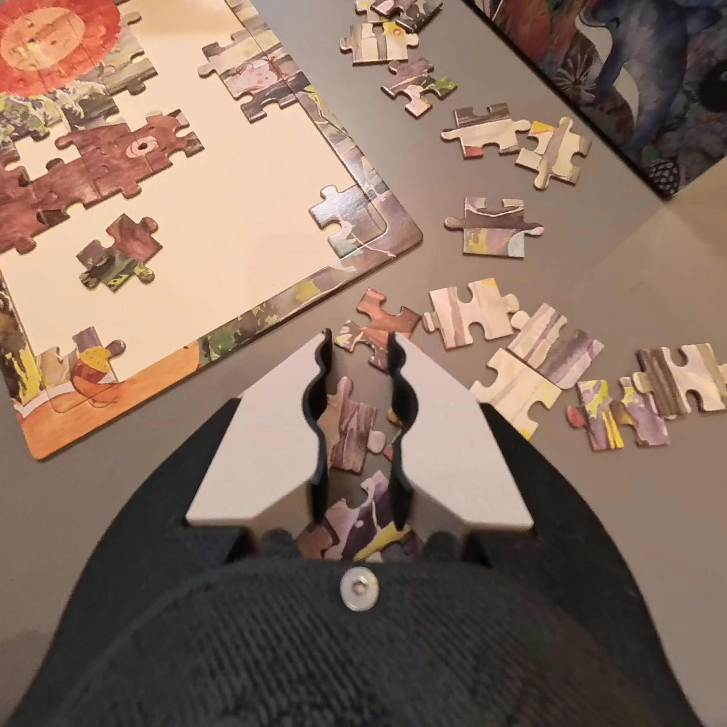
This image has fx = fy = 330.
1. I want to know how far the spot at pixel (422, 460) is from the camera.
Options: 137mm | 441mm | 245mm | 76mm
76mm
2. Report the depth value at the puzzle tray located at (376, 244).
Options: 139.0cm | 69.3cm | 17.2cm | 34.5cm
17.2cm
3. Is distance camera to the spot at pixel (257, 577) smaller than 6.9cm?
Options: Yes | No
Yes
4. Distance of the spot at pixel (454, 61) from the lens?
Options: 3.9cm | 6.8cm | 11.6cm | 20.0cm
20.0cm
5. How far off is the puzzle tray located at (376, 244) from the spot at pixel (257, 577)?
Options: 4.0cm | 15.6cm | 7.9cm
15.6cm
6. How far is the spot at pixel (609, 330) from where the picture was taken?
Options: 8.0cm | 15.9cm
15.9cm
